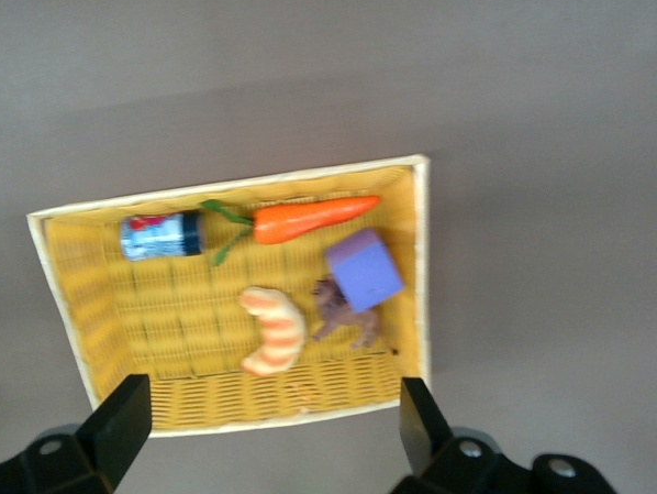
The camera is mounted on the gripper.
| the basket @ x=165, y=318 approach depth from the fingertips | 13.6 inches |
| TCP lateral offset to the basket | 6.3 inches to the left |
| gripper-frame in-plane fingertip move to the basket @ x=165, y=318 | 6.3 inches to the left, 3.4 inches down |
